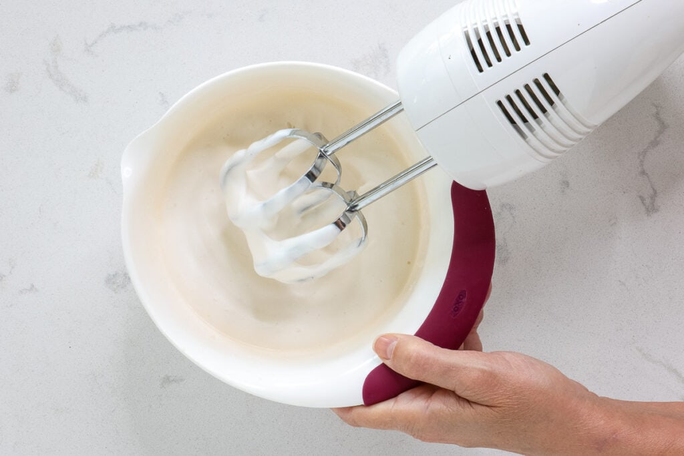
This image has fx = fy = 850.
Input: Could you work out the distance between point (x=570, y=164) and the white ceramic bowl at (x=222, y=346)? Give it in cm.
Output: 25.6
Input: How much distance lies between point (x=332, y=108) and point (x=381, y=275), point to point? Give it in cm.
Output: 11.1
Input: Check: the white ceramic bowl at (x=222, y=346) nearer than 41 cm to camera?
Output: No.
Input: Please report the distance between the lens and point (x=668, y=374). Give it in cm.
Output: 57.6
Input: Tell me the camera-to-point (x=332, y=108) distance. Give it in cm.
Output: 54.3
